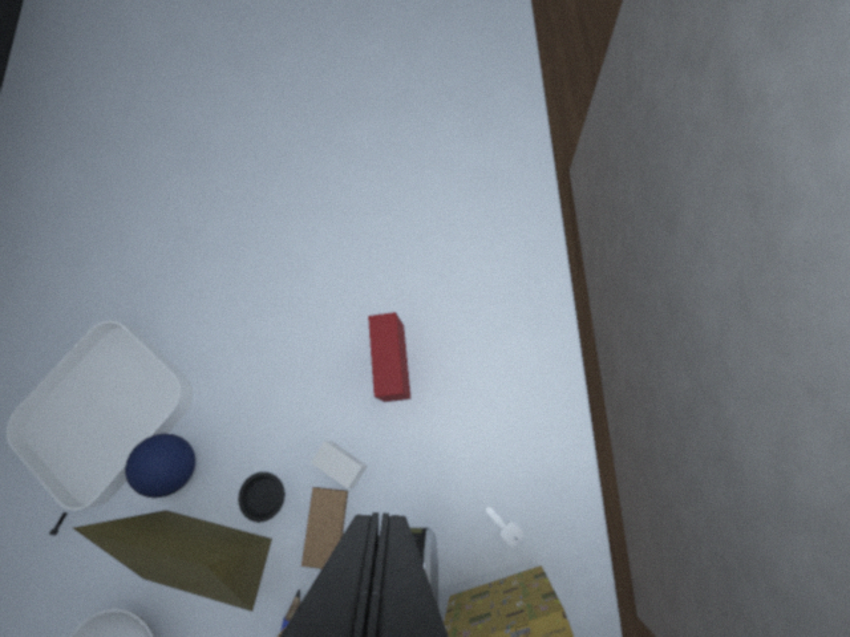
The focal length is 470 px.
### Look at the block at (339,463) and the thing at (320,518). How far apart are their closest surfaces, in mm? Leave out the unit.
6

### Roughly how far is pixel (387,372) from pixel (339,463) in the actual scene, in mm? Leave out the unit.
110

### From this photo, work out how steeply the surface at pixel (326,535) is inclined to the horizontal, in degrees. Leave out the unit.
0

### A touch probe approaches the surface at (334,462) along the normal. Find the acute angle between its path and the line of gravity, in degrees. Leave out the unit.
0

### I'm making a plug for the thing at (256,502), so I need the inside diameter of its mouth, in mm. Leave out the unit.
43

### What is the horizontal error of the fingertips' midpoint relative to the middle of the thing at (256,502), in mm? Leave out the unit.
216

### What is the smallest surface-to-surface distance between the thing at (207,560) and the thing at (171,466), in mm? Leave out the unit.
17

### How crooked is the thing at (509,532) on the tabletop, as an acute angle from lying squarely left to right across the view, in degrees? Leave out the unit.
46

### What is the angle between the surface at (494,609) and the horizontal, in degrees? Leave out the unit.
90

